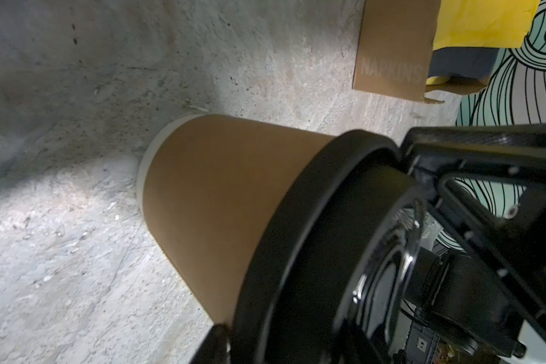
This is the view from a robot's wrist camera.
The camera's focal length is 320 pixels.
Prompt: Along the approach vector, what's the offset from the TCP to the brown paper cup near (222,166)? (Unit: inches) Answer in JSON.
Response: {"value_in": 1.4}

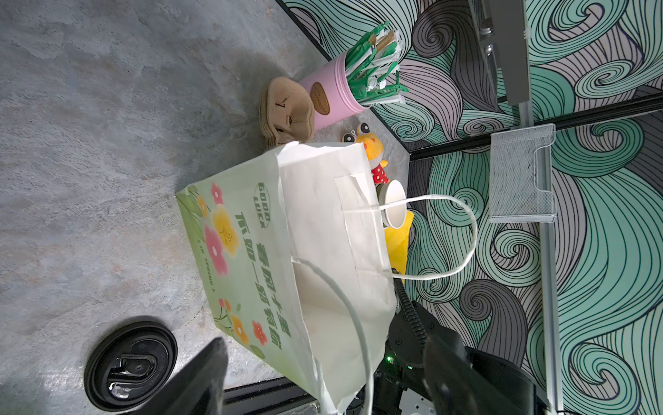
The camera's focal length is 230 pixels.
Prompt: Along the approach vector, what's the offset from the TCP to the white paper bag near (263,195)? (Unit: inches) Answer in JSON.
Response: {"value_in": 3.9}

